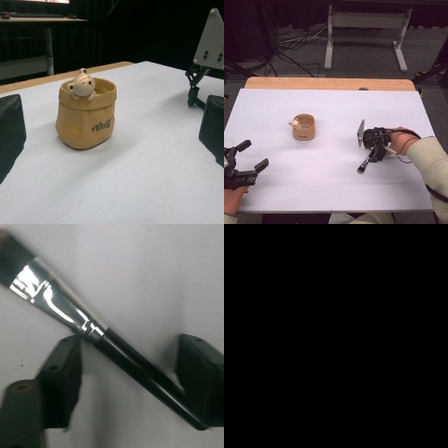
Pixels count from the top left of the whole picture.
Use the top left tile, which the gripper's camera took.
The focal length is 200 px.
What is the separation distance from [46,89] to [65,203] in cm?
31.3

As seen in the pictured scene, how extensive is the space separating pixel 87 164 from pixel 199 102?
0.290 metres

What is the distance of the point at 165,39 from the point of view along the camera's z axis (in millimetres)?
1238

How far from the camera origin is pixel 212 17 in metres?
0.334

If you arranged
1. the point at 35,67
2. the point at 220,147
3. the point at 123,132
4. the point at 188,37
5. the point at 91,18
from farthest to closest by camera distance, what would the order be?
the point at 91,18, the point at 35,67, the point at 188,37, the point at 123,132, the point at 220,147

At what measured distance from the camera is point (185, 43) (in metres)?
1.136

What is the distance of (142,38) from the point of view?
54.51 inches

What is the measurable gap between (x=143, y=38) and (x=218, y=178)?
1.271 metres

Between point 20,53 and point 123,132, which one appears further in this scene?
point 20,53

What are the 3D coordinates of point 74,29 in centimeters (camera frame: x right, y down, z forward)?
(-47.5, -103.4, 250.4)

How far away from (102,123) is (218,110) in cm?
19.3

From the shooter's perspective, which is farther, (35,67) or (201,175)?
(35,67)

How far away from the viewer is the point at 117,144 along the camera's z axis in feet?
0.968

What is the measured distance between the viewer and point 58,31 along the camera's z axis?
2354 mm

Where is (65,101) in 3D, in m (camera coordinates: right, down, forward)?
(-0.059, -0.014, 0.251)

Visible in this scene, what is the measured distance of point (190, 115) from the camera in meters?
0.398

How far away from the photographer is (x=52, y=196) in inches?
7.99
